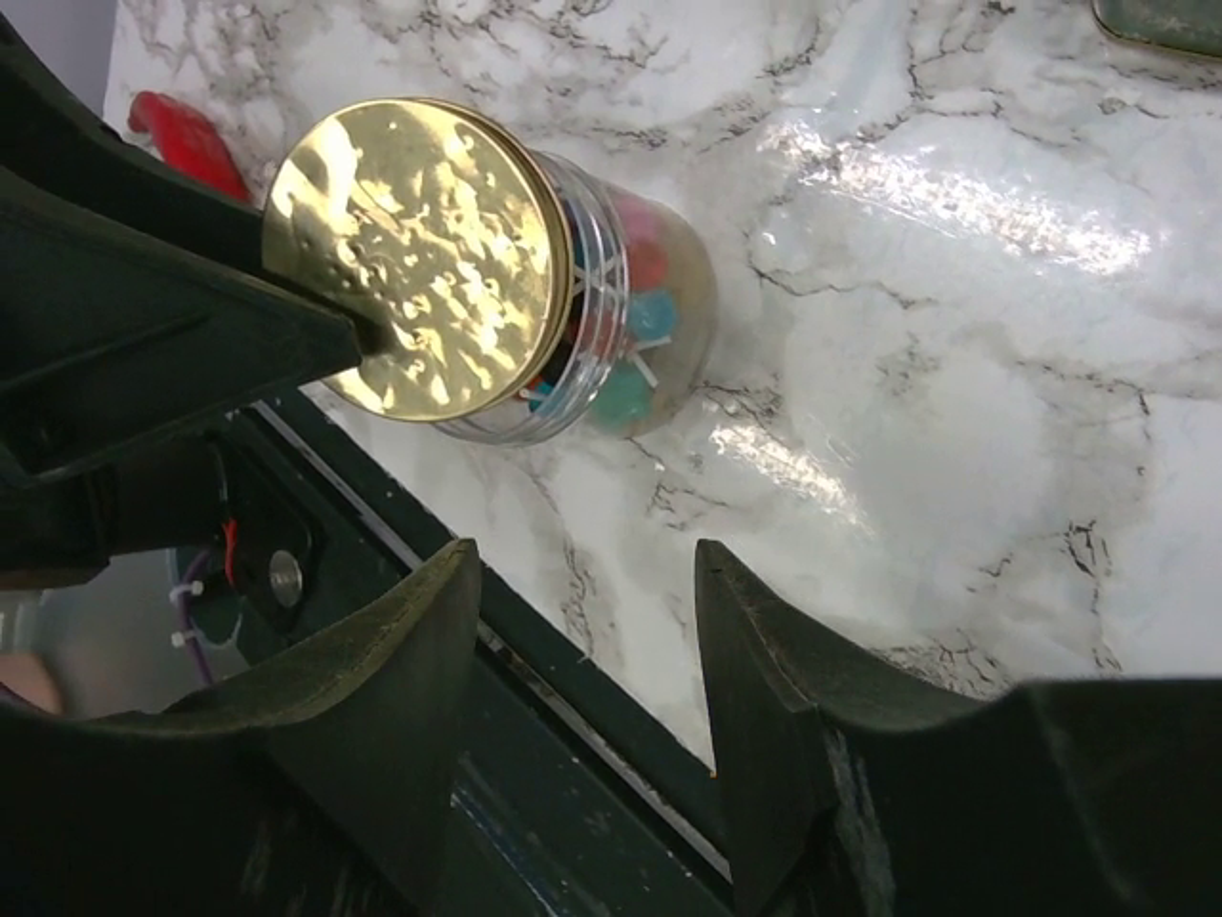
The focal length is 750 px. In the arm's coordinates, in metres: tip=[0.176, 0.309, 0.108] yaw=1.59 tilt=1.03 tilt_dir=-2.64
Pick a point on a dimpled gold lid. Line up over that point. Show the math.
Dimpled gold lid: pixel (409, 214)
Where the gripper would land: (787, 524)
Error right in the picture ≈ -0.051 m
Error up in the picture ≈ 0.079 m
Picture right, in the arm's axes = (cos(yaw), sin(yaw)) = (cos(1.59), sin(1.59)) = (-0.019, 1.000)
Picture up, in the arm's axes = (-sin(yaw), cos(yaw)) = (-1.000, -0.019)
Move = error right × picture right + error up × picture up = -0.051 × (-0.019, 1.000) + 0.079 × (-1.000, -0.019) = (-0.078, -0.053) m
Target = tip + move = (0.176, 0.309) + (-0.078, -0.053) = (0.098, 0.256) m
Length of the move = √((-0.078)² + (-0.053)²) = 0.094 m
Already lined up (within 0.02 m)? 0.094 ≥ 0.02, so no
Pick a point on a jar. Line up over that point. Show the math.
Jar: pixel (541, 300)
Where the gripper would land: (787, 524)
Error right in the picture ≈ -0.020 m
Error up in the picture ≈ 0.055 m
Picture right, in the arm's axes = (cos(yaw), sin(yaw)) = (cos(1.59), sin(1.59)) = (-0.019, 1.000)
Picture up, in the arm's axes = (-sin(yaw), cos(yaw)) = (-1.000, -0.019)
Move = error right × picture right + error up × picture up = -0.020 × (-0.019, 1.000) + 0.055 × (-1.000, -0.019) = (-0.055, -0.021) m
Target = tip + move = (0.176, 0.309) + (-0.055, -0.021) = (0.121, 0.288) m
Length of the move = √((-0.055)² + (-0.021)²) = 0.059 m
Already lined up (within 0.02 m)? 0.059 ≥ 0.02, so no
